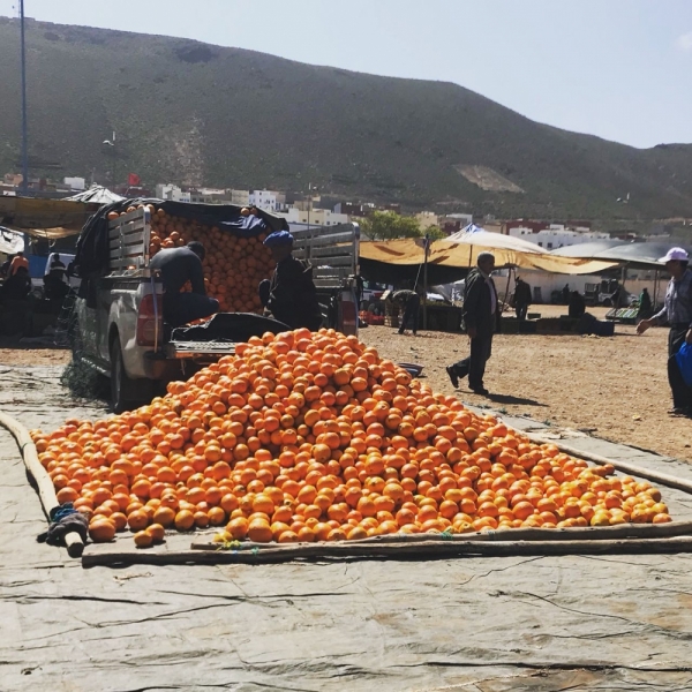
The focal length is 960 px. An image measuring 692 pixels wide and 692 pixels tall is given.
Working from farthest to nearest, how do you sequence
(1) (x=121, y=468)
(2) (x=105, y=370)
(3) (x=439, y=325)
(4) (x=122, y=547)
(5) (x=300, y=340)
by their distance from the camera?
(3) (x=439, y=325) → (2) (x=105, y=370) → (5) (x=300, y=340) → (1) (x=121, y=468) → (4) (x=122, y=547)

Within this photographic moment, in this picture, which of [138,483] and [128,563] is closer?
[128,563]

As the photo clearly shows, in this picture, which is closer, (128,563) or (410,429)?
(128,563)

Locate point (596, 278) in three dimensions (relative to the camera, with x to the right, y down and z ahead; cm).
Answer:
(1927, -518, 7338)

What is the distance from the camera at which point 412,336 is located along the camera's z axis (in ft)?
83.1

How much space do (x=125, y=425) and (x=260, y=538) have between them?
7.70 feet

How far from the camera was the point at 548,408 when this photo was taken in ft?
38.4

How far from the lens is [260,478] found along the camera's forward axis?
5.92m

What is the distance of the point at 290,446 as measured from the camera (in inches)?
250

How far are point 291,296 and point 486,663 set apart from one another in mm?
6415

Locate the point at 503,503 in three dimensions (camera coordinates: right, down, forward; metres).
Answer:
(0.95, 0.95, 5.77)

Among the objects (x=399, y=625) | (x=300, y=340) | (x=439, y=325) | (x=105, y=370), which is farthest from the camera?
(x=439, y=325)

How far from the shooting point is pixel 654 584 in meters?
4.71

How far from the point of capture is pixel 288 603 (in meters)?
4.23

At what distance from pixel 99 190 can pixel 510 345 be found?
10694mm

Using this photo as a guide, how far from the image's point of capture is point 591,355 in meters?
21.2

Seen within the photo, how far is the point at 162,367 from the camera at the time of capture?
881cm

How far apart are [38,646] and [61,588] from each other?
2.26 ft

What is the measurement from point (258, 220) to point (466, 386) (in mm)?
3823

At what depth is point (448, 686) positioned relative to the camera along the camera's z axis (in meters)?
3.45

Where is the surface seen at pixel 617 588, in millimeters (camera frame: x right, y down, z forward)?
(1309, 1170, 4602)

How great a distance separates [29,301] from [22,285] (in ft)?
1.38

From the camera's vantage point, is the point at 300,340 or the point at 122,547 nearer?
the point at 122,547
